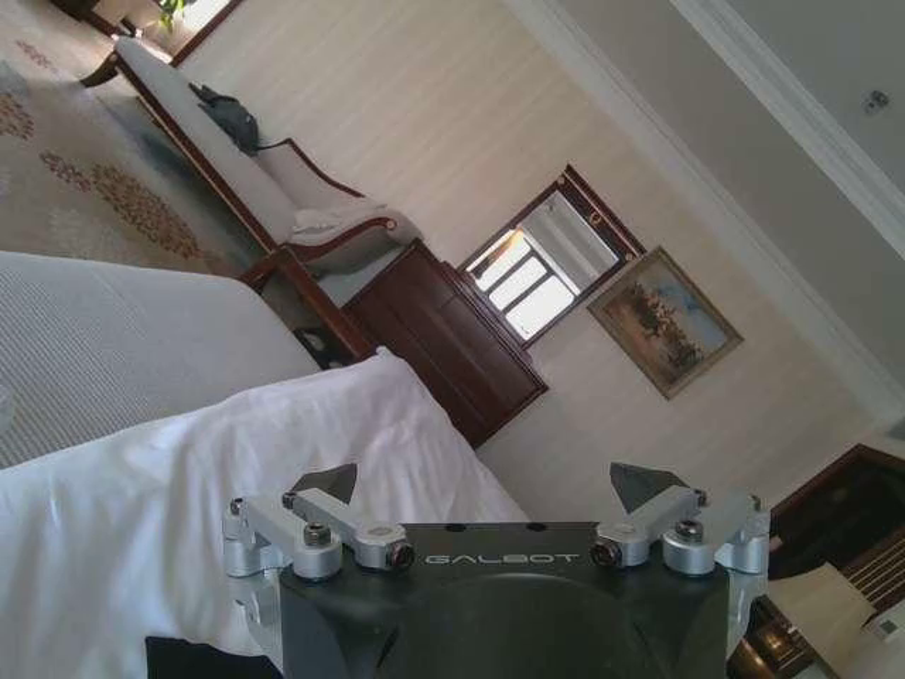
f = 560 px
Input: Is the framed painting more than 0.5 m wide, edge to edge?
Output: yes
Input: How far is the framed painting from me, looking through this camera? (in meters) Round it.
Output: 3.6
